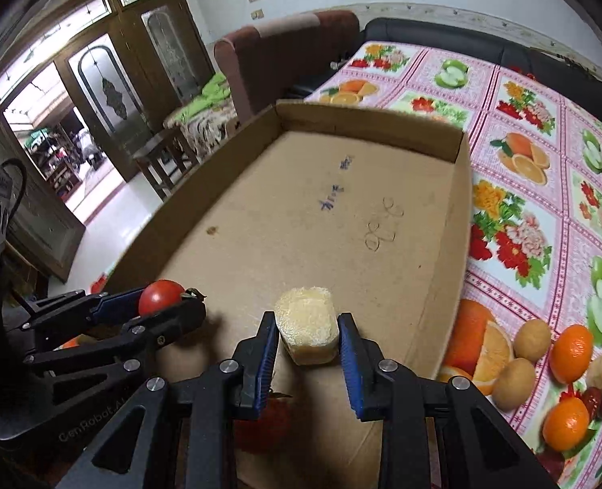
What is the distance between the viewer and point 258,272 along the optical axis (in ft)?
0.542

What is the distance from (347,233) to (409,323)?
0.073 meters

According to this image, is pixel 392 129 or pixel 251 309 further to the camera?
pixel 392 129

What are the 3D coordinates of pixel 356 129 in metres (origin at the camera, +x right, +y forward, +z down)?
(0.057, 0.236, -0.120)

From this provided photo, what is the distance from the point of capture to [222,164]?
0.223m

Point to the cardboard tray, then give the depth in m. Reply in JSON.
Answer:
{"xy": [458, 236], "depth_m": 0.122}

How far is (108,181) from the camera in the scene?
2.656 m

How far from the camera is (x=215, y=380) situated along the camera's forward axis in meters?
0.068

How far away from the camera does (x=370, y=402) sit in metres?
0.062

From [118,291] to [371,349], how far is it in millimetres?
189

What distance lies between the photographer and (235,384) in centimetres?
7.1

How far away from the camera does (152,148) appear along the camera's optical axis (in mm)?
1421

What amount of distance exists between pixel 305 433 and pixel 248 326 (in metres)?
0.072

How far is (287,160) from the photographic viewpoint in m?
0.235

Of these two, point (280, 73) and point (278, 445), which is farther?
point (280, 73)

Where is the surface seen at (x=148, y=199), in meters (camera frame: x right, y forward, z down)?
(-1.351, 1.891, -0.409)

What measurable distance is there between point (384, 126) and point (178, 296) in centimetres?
22.9

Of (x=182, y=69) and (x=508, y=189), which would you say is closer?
(x=508, y=189)
